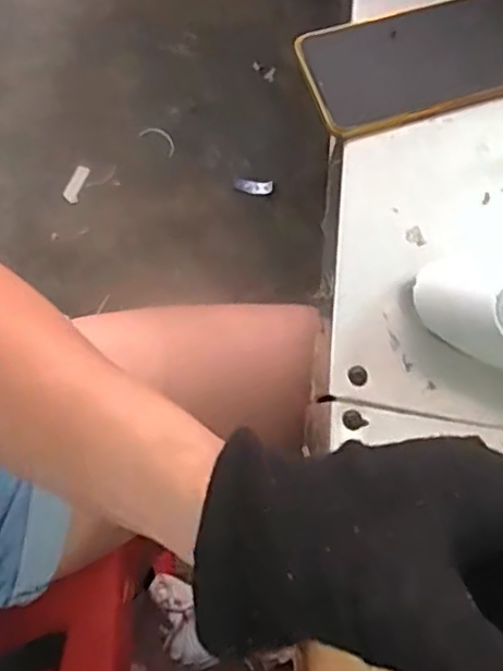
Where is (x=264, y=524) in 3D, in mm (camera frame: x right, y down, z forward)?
(2, 52, 213)

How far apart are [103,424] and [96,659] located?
378mm

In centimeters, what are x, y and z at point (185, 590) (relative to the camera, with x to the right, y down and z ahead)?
(-7.6, 26.1, 78.2)

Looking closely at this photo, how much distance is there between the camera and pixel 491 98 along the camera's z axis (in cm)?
40.6

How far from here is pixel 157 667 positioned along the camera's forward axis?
2.580 ft

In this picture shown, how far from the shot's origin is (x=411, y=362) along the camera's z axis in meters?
0.378

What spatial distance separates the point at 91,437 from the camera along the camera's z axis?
0.248m

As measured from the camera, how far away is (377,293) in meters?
0.384

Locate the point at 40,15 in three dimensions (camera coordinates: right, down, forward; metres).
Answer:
(-0.420, -0.635, 1.148)

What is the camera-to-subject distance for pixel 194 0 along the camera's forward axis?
4.009 feet

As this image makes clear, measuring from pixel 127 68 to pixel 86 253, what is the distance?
0.381 meters

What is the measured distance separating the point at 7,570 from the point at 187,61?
100.7 cm

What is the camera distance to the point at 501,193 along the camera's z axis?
0.402 m

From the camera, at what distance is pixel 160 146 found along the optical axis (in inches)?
45.12

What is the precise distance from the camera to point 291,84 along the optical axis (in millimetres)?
1194

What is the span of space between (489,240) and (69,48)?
1029 millimetres
